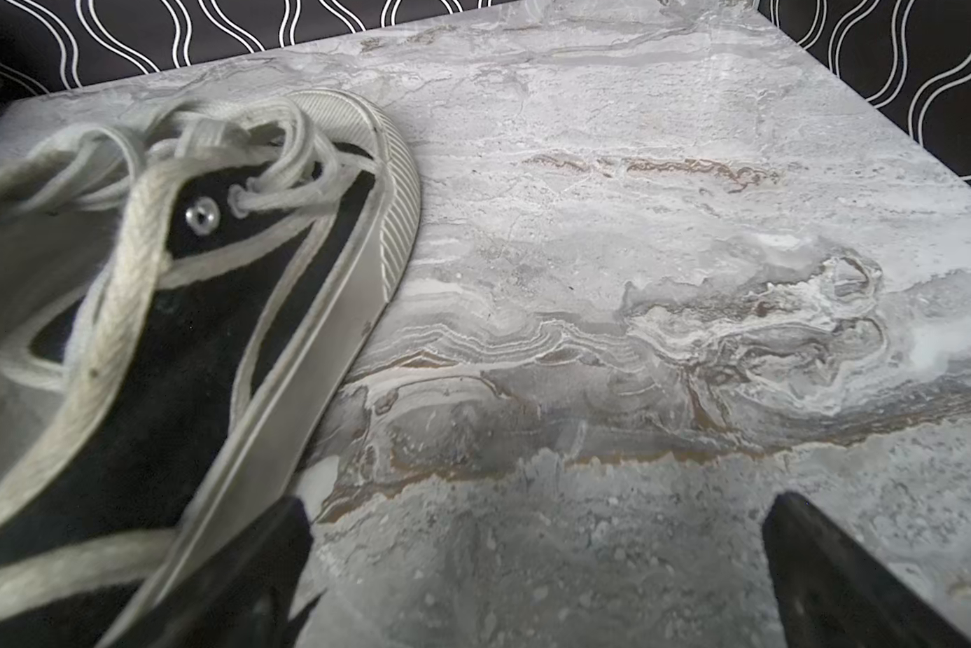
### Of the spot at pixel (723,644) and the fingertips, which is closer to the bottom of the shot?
The spot at pixel (723,644)

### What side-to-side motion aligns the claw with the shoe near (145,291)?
Left: 95 mm

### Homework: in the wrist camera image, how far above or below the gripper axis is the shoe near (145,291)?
Up: 31 mm

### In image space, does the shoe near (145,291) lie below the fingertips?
No

